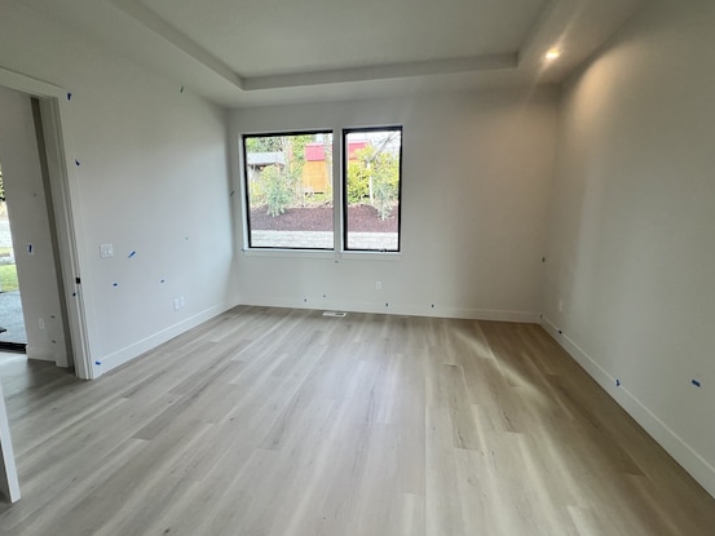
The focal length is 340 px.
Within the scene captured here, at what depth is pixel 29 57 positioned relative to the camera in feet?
7.67

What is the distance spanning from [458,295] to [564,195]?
1668mm

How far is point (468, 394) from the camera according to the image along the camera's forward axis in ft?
8.91

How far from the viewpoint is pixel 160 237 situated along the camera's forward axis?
3601 millimetres

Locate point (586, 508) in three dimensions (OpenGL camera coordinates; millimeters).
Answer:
(1117, -1172, -1683)

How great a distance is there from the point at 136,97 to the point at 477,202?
3868mm

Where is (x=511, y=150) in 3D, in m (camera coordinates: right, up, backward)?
(1.85, 1.42, -4.03)

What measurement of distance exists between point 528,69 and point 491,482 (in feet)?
12.0

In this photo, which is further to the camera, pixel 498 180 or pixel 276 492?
pixel 498 180

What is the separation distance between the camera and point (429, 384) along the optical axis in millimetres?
2871

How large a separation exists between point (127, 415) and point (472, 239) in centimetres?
391

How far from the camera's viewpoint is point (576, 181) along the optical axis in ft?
11.1

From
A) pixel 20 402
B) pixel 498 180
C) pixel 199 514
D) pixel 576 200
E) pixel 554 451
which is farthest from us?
pixel 498 180

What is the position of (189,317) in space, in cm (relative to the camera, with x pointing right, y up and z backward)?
(-206, -59, -411)

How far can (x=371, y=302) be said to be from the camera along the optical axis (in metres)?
4.74

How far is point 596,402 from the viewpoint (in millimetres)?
2599

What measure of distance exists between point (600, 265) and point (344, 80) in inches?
123

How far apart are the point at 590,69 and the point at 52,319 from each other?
5.50 meters

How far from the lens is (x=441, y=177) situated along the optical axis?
4.26 metres

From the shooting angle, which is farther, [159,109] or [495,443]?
[159,109]

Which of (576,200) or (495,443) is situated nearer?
(495,443)

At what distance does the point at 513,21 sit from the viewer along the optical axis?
2.75 m

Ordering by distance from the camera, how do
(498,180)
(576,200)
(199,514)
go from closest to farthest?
1. (199,514)
2. (576,200)
3. (498,180)
